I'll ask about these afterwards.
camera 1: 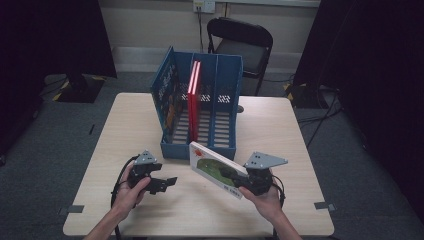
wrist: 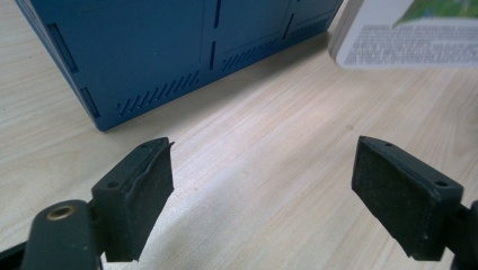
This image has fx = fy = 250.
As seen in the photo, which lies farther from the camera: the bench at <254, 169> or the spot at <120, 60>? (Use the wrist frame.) The bench at <254, 169>.
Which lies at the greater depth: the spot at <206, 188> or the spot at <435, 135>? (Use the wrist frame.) The spot at <435, 135>.
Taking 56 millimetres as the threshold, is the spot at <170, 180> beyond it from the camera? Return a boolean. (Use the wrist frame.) True
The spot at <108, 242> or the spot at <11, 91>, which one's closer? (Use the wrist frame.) The spot at <108, 242>.
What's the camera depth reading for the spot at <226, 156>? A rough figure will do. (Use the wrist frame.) Approximately 165 millimetres.
